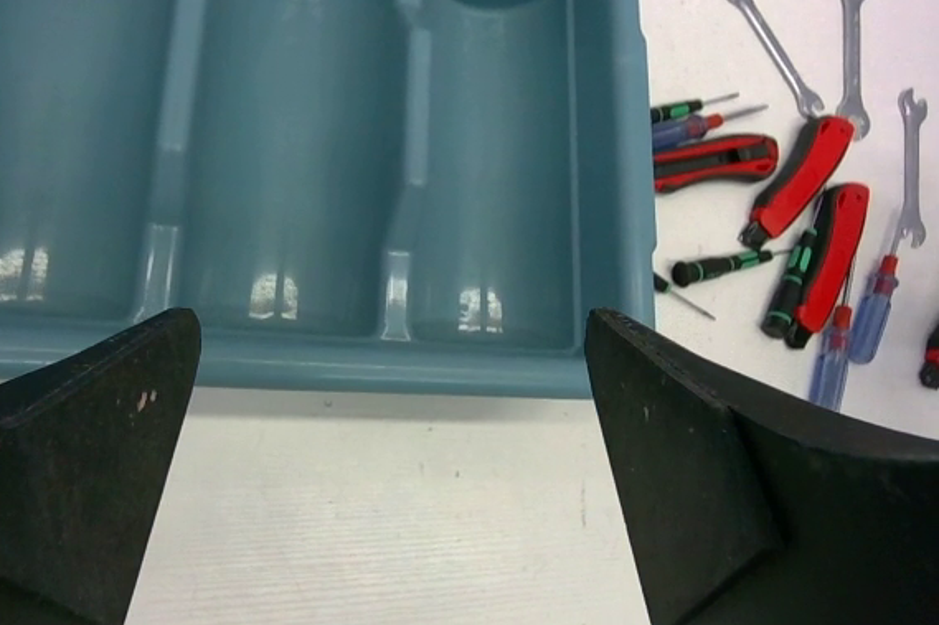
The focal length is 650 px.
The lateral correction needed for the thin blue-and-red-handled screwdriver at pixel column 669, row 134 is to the right.
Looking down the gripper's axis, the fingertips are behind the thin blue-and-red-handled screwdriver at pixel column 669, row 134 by 28.6cm.
